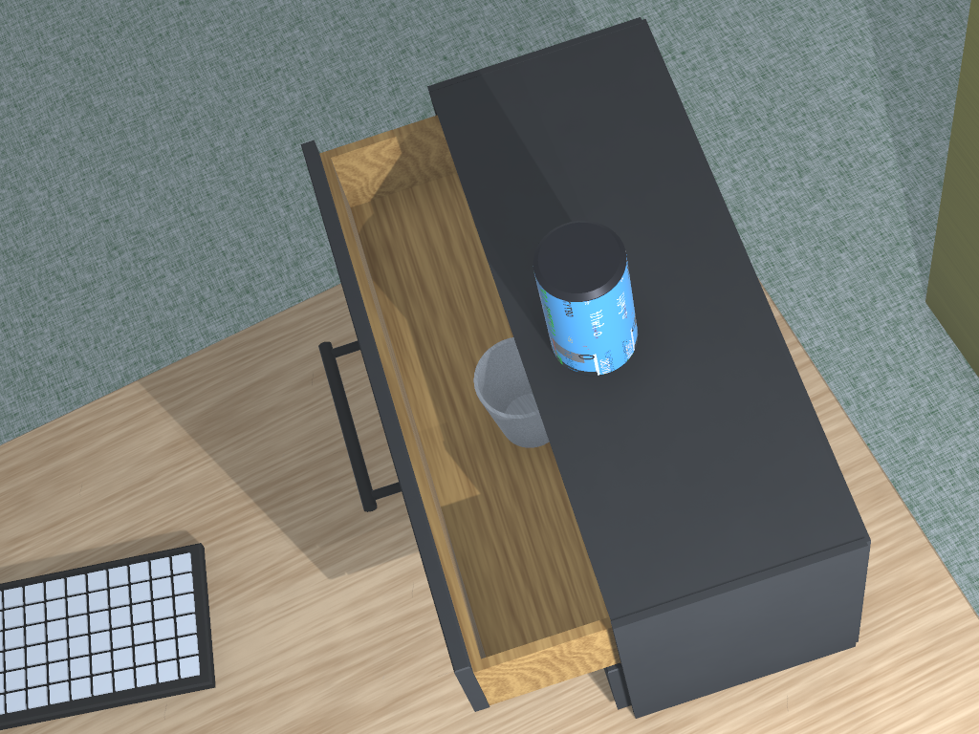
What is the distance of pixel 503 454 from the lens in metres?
1.419

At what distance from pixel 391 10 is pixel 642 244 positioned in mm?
1378

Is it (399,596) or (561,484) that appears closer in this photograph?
(561,484)

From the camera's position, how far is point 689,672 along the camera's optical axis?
53.52 inches

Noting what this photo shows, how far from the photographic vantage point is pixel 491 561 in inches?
54.25

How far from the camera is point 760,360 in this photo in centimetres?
130.8

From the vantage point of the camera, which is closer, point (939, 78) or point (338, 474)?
point (338, 474)

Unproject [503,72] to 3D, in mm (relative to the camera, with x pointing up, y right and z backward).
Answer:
(246, 12, -1465)

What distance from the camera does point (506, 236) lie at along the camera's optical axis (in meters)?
1.390

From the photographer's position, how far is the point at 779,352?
4.295 ft

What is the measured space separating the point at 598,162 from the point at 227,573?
0.484m

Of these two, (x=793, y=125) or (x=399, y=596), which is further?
(x=793, y=125)

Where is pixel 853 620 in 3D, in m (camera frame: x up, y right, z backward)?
(-0.197, 0.283, -1.365)

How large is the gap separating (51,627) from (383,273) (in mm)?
419

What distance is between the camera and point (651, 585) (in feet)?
4.067

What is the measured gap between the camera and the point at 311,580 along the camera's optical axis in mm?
1520

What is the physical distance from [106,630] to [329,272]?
1.009 meters
